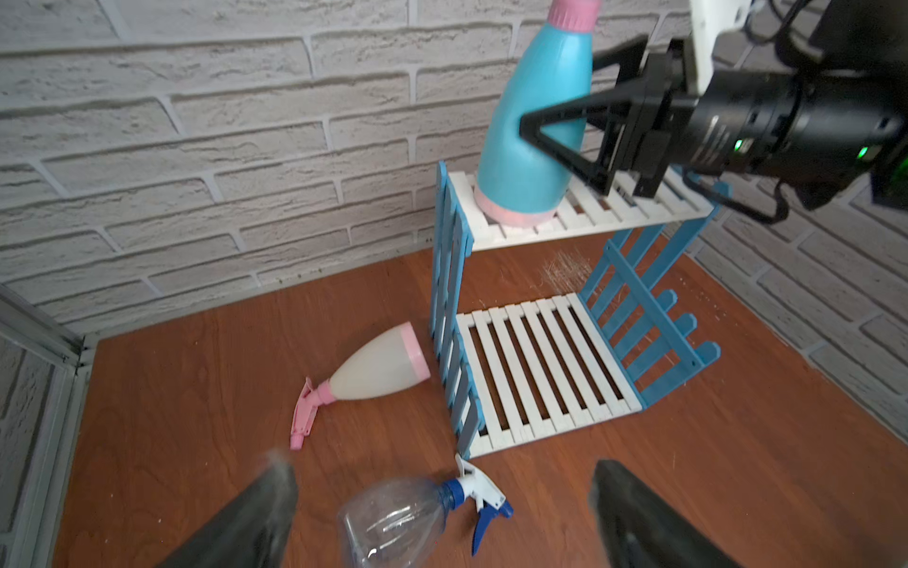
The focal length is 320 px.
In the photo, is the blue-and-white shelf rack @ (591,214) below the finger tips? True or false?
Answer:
False.
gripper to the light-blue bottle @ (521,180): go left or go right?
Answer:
right
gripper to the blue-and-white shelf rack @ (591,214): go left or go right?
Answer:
right
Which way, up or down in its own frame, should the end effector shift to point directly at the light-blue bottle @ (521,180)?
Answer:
up
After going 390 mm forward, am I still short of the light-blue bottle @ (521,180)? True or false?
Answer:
False.
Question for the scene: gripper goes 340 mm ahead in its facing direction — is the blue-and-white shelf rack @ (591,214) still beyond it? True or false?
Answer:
False.
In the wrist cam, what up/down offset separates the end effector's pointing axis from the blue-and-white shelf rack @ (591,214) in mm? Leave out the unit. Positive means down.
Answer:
-10
